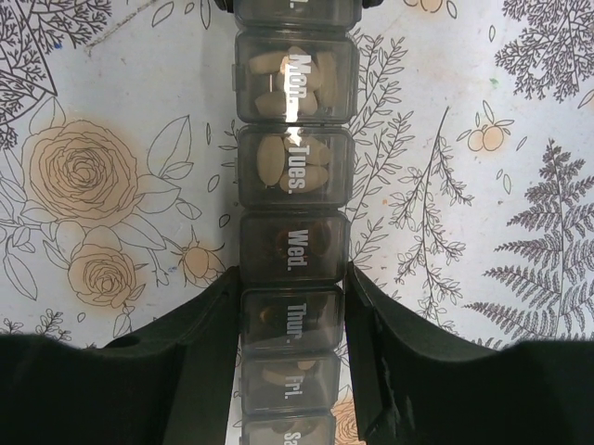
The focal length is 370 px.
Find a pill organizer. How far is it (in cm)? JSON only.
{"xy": [295, 430], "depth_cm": 14.7}
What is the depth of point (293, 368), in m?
0.141
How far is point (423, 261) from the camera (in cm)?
16.4
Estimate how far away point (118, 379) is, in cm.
4.8
